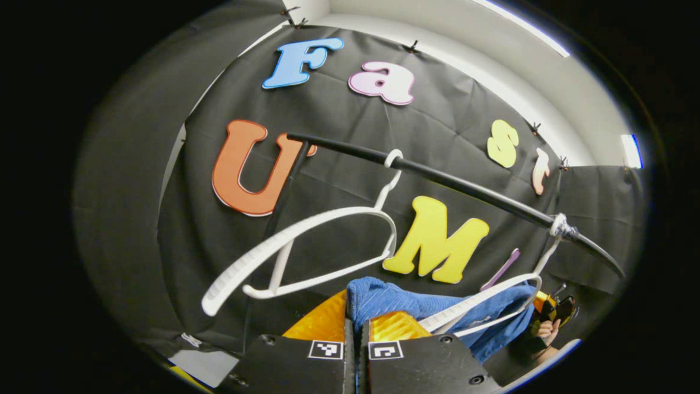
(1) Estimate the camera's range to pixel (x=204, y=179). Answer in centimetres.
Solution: It's 44.6 centimetres away.
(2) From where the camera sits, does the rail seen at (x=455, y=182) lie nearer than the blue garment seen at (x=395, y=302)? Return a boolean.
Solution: false
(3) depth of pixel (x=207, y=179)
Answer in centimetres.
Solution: Around 44.8 centimetres.
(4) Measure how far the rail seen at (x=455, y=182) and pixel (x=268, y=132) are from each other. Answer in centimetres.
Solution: Around 49.1 centimetres, point to point.
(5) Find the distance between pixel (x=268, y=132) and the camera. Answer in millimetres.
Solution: Roughly 479 millimetres.
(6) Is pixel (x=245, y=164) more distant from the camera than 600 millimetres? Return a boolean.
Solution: false
